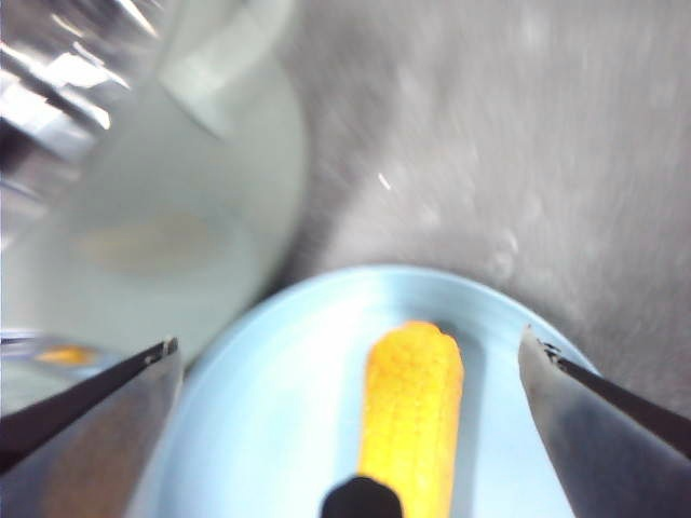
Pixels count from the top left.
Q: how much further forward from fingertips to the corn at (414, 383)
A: Measured along the approach axis, the fingertips are short of the corn at (414, 383) by 40 mm.
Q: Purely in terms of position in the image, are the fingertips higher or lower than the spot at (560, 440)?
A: The fingertips are higher in the image.
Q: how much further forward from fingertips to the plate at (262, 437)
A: Measured along the approach axis, the fingertips are short of the plate at (262, 437) by 68 mm.
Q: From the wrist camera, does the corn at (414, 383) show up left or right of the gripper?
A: Measured against the claw, the corn at (414, 383) lies right.
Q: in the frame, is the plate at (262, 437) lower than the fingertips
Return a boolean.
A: True.
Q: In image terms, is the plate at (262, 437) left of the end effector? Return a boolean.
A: true
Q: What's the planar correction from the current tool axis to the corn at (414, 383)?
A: Aligning the claw with the corn at (414, 383) in the tool frame takes 23 mm right and 40 mm down.
